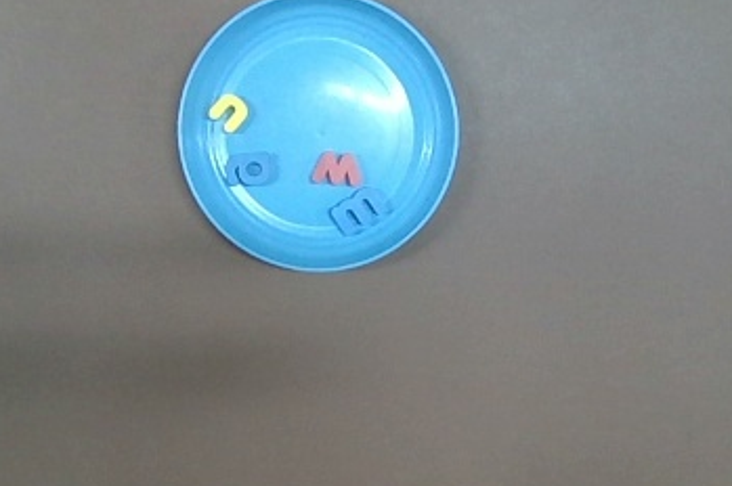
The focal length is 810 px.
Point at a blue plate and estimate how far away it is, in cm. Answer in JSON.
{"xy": [319, 109], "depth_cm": 58.9}
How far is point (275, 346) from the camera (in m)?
0.620
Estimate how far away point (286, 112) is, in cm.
59.0
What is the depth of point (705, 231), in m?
0.602
